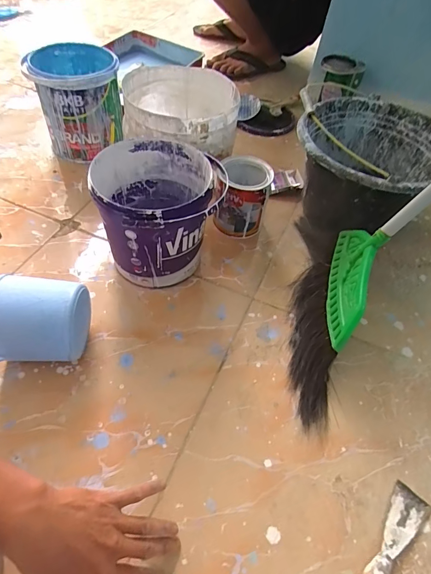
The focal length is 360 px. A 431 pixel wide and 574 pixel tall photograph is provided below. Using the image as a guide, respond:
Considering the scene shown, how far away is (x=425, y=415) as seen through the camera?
537mm

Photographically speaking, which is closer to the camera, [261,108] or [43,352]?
[43,352]

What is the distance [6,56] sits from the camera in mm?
1109

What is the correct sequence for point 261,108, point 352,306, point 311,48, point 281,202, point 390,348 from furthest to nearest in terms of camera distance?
1. point 311,48
2. point 261,108
3. point 281,202
4. point 390,348
5. point 352,306

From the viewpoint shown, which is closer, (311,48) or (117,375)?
(117,375)

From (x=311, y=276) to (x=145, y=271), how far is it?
0.299m

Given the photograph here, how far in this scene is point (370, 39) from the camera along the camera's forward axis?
3.345 feet

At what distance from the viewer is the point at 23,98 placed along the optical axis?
1.009 meters

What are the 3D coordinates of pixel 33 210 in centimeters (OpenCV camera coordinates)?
(-37.3, -15.6, 73.8)

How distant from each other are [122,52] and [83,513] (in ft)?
3.885

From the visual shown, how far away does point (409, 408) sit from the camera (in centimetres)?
54.1

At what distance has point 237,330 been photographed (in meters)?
0.604

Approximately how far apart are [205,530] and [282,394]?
0.666 ft

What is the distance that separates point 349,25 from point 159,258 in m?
0.915

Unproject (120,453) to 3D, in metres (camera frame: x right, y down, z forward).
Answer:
(-0.126, 0.220, 0.475)

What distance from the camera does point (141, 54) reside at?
1135 millimetres

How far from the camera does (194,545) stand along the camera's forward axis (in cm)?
42.1

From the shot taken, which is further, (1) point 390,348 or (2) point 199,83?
(2) point 199,83

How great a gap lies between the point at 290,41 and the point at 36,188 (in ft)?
3.070

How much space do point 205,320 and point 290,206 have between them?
14.39 inches

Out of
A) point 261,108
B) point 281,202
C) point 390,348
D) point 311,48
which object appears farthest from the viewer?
point 311,48

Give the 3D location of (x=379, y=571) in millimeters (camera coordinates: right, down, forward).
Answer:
(183, 318, 401)

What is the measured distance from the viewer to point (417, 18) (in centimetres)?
97.0
